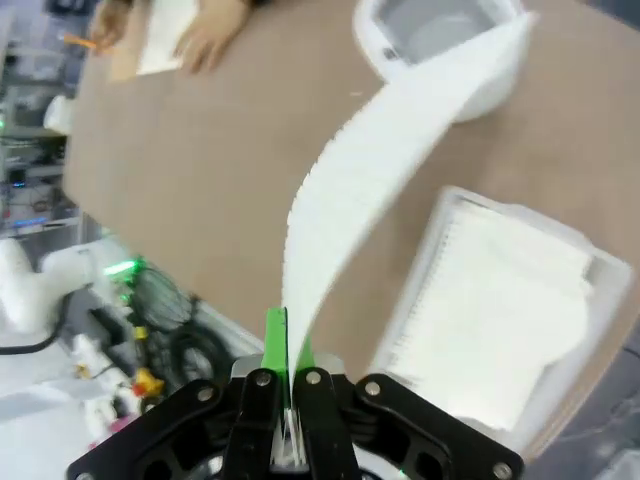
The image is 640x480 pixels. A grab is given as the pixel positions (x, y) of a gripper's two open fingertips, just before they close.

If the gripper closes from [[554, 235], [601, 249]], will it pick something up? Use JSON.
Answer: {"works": false, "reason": "blocked"}

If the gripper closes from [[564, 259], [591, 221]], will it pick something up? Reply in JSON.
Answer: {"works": true}

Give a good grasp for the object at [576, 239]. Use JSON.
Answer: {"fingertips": [[560, 260], [596, 220]]}

